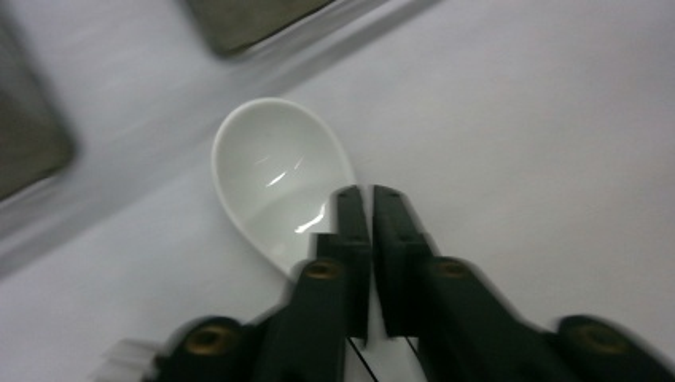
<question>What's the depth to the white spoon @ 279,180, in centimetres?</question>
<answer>10.5 centimetres</answer>
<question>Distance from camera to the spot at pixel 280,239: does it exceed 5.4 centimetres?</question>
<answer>yes</answer>
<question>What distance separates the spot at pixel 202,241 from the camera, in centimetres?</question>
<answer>11.8 centimetres</answer>
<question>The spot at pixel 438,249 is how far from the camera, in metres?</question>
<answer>0.120 metres</answer>
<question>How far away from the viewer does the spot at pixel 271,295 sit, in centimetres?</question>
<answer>11.2 centimetres</answer>
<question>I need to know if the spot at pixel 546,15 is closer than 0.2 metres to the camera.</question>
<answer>yes</answer>
